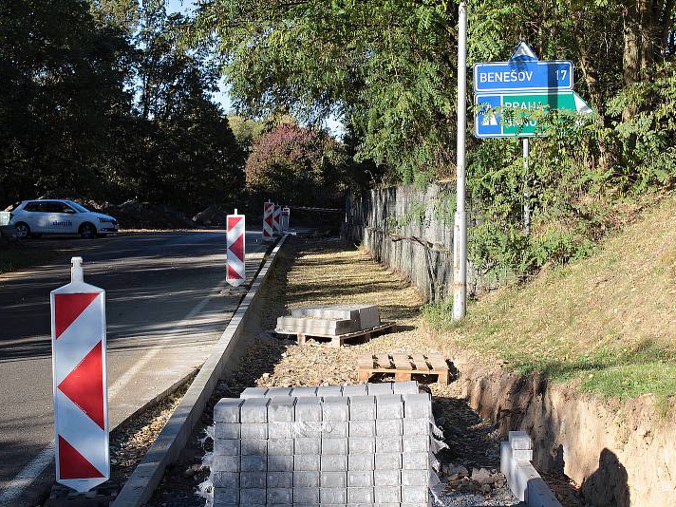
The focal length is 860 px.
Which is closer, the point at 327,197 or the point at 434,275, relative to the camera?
the point at 434,275

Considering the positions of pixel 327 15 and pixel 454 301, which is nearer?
pixel 454 301

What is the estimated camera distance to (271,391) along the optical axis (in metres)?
5.51

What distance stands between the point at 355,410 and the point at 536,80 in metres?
7.68

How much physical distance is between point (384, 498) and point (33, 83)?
106 feet

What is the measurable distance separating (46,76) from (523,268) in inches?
1242

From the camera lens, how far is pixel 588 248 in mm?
10682

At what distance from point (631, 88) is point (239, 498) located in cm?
860

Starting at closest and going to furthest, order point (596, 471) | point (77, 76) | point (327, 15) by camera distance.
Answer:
point (596, 471) < point (327, 15) < point (77, 76)

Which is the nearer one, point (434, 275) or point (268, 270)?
point (434, 275)

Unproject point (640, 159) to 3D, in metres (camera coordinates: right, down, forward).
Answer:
(3.88, -1.21, 11.07)

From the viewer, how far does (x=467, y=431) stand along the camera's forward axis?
753 cm

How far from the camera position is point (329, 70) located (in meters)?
17.3

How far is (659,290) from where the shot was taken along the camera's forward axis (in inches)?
303

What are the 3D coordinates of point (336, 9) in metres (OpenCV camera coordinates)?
(-0.02, -4.15, 14.53)

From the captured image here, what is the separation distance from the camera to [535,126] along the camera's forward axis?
36.1 ft

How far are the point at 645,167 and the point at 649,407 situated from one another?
6315mm

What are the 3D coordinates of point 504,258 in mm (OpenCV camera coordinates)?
(2204, 69, 11369)

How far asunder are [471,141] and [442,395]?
6.84 m

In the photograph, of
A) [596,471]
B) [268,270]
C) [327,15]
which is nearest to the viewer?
[596,471]

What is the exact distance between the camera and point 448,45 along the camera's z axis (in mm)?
15264

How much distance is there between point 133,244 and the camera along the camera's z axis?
29.1 metres

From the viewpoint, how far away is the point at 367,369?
29.3ft
